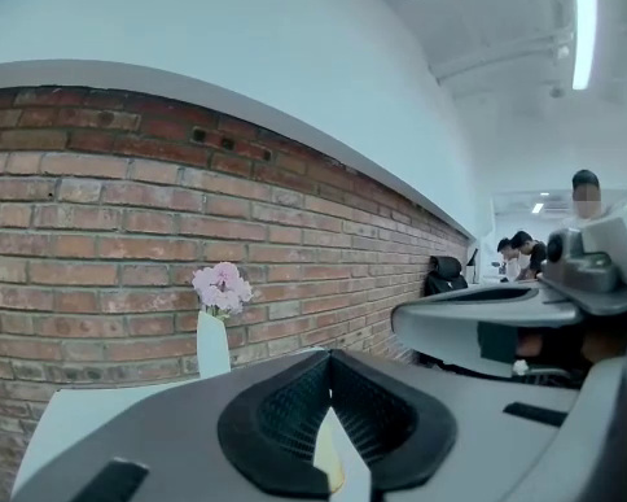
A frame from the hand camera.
Input: Work out how far the point at [384, 365] is from the camera's viewpoint.
Output: 8.2 centimetres
Input: What's the z-distance of the point at [447, 310] from the camera?
Output: 7.8 centimetres
Input: I'd like to know which is nearer the camera: the point at [262, 149] or the point at [373, 441].
Output: the point at [373, 441]
Input: I'd like the distance from the camera to the point at [384, 300].
Output: 91.6 centimetres
